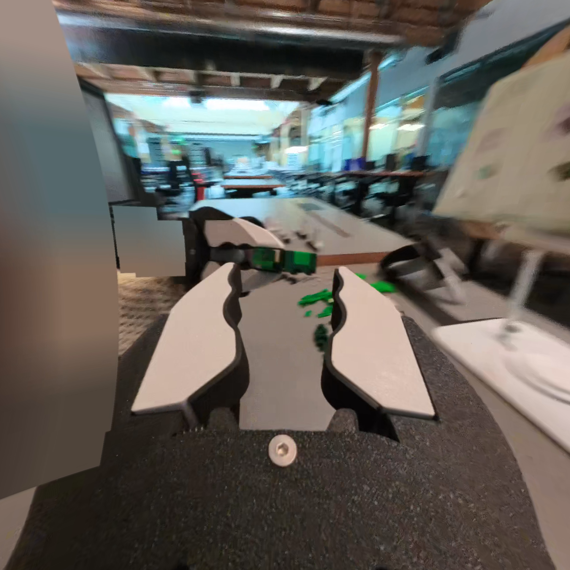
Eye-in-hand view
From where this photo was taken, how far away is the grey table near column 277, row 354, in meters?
about 0.326 m
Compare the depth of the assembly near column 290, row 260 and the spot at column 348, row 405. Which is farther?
the assembly near column 290, row 260
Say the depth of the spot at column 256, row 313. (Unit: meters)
about 0.415 m
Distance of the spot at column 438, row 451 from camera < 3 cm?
nope
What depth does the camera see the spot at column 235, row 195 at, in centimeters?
about 287.8 cm
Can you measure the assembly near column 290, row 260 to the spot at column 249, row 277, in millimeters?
about 48 mm
